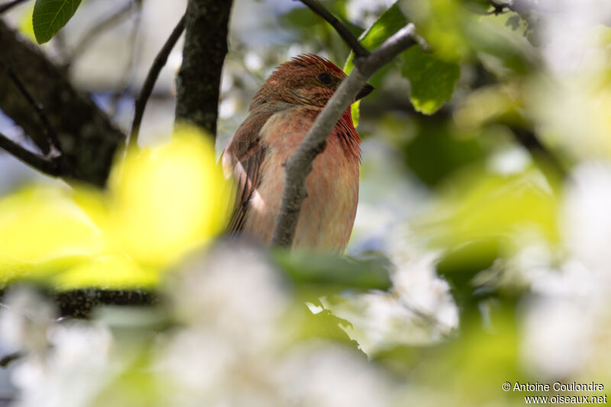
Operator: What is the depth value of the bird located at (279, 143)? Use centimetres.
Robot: ~50.9 centimetres
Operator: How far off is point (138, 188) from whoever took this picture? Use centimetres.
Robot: ~29.0 centimetres
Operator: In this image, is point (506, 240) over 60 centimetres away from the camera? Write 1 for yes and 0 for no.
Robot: 0
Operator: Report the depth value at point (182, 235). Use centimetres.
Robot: ~29.1 centimetres
